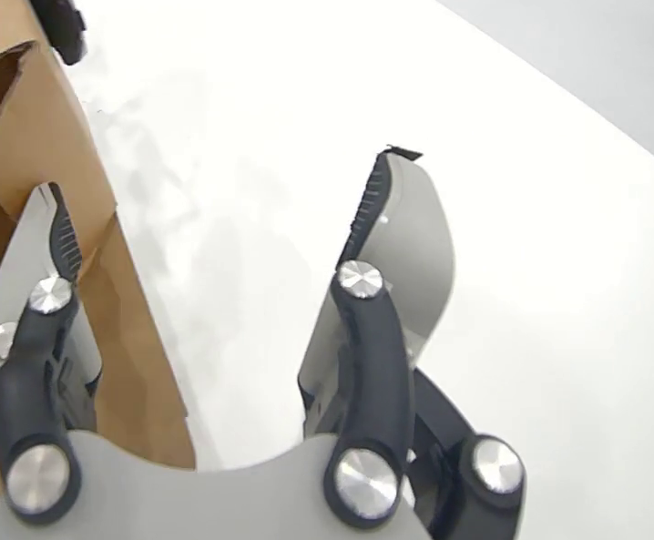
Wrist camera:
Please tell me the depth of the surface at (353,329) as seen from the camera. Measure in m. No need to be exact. Approximately 0.08 meters
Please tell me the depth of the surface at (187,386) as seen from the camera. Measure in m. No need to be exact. Approximately 0.28 meters
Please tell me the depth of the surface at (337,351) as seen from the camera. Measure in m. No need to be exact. Approximately 0.09 meters
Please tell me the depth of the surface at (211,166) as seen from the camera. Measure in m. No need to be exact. Approximately 0.34 meters
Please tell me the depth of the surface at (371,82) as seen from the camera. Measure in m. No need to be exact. Approximately 0.38 meters
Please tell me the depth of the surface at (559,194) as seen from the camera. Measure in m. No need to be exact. Approximately 0.35 meters
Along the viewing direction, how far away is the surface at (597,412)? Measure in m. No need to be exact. Approximately 0.29 meters
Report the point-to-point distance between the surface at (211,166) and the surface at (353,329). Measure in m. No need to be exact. Approximately 0.29 meters
